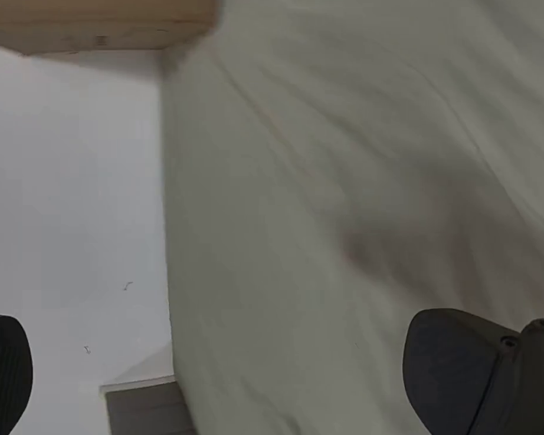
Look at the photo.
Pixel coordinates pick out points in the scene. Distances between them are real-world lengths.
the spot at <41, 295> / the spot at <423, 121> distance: 142 centimetres
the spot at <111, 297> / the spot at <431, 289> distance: 132 centimetres
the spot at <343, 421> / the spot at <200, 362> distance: 69 centimetres
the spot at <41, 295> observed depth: 112 centimetres
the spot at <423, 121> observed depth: 23 centimetres
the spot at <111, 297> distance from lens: 127 centimetres
